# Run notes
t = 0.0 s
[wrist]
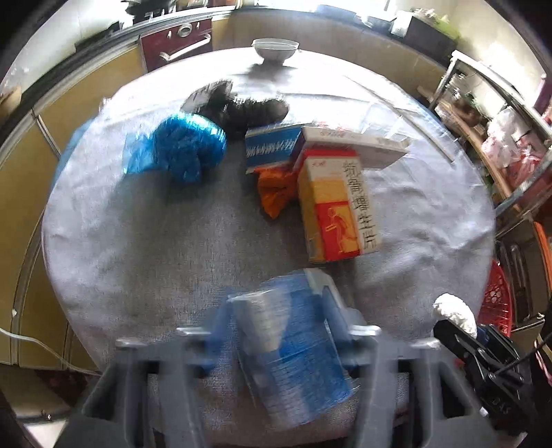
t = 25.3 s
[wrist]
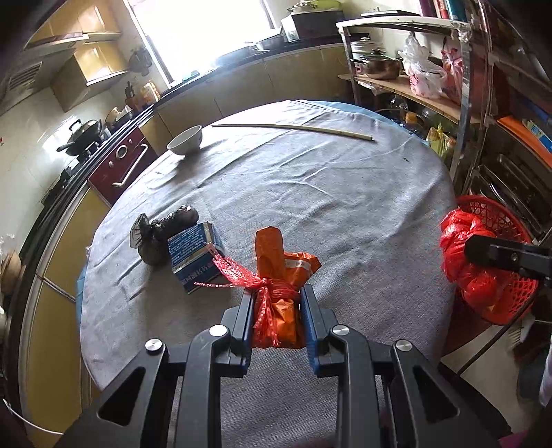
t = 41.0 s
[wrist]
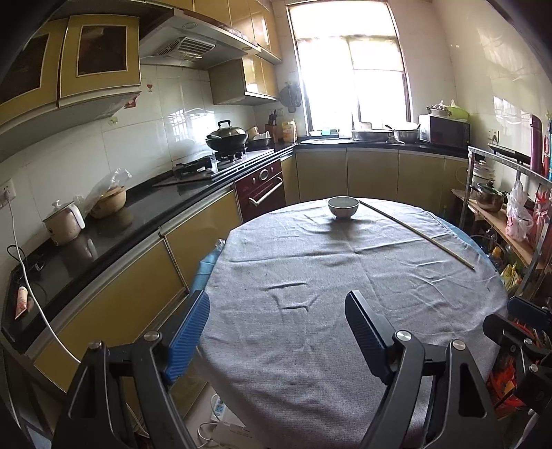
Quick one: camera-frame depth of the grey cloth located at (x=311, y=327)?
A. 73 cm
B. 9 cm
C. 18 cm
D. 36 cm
D.
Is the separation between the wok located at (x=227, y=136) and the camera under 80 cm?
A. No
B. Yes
A.
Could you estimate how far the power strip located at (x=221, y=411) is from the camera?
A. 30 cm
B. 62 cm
B.
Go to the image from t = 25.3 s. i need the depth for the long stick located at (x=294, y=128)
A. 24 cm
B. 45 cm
B.
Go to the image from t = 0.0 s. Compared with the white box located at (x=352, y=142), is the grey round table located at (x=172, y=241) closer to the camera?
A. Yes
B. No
B.
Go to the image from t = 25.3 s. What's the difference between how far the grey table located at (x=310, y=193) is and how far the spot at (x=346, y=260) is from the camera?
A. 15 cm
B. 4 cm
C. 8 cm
C.
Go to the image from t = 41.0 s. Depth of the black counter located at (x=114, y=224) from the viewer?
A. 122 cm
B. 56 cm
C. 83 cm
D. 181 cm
B.
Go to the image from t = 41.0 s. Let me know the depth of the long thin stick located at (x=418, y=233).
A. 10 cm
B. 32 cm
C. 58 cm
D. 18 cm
C.
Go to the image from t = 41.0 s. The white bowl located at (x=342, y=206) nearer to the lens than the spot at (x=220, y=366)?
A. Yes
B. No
B.
